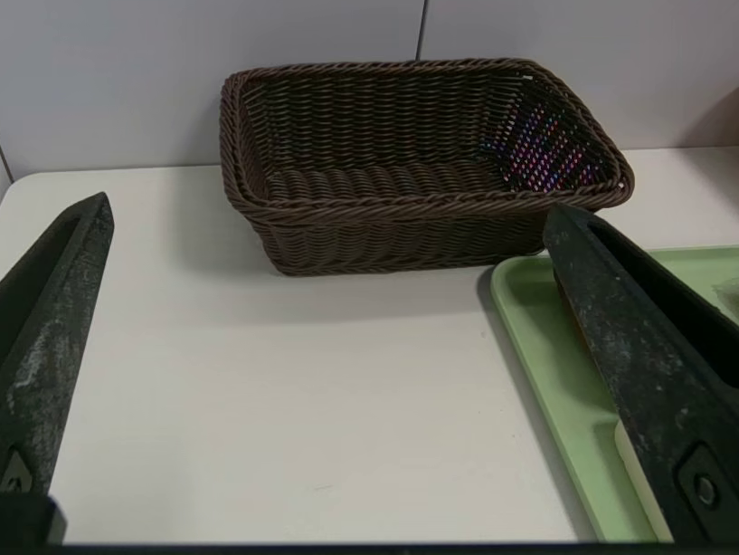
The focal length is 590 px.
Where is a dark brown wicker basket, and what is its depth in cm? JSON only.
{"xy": [402, 164], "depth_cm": 58.2}
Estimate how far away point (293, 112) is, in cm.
54.5
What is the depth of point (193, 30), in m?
0.508
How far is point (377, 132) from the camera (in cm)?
56.4
